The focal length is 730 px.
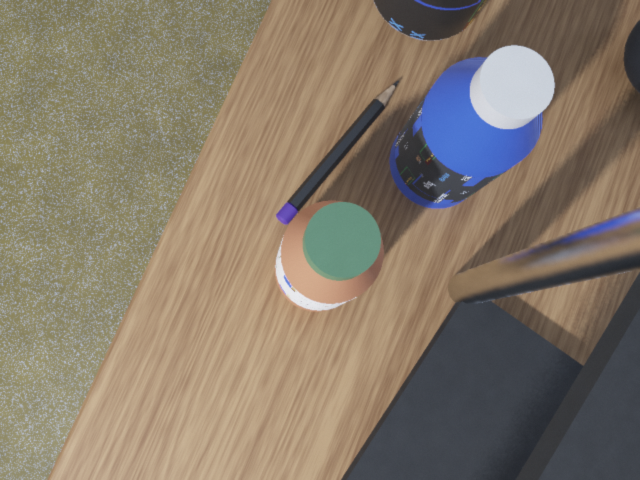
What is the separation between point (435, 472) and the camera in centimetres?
36.8

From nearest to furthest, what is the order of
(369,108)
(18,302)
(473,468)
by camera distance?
(473,468)
(369,108)
(18,302)

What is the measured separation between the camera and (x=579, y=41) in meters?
0.426

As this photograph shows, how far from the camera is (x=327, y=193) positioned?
396 millimetres

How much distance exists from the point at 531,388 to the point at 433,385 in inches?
2.05

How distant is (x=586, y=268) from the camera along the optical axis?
24.1 cm

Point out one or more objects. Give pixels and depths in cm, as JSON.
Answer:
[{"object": "pencil", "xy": [334, 157], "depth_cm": 39.2}]

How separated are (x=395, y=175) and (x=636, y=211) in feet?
0.635

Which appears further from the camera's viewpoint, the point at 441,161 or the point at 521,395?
the point at 521,395

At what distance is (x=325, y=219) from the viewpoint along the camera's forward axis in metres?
0.285

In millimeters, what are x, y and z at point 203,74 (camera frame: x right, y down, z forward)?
(-199, -283, 1247)

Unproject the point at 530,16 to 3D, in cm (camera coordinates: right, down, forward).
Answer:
(12.3, -13.0, 42.5)

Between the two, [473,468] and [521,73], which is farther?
[473,468]

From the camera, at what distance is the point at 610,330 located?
0.198 meters

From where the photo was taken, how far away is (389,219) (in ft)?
1.305

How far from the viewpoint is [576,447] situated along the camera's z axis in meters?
0.183

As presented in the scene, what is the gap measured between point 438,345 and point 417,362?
0.016 meters

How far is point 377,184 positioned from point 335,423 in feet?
0.426
